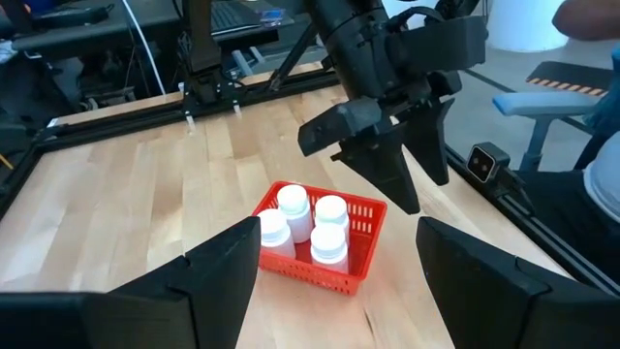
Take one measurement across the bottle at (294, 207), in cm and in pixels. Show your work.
Real span ≈ 7.8 cm
Edges: (288, 185), (304, 242)
Apparent span = √((304 - 288)² + (242 - 185)²) = 59 px
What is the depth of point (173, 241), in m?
0.447
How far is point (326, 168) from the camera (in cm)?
53.8
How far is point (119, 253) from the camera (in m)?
0.439
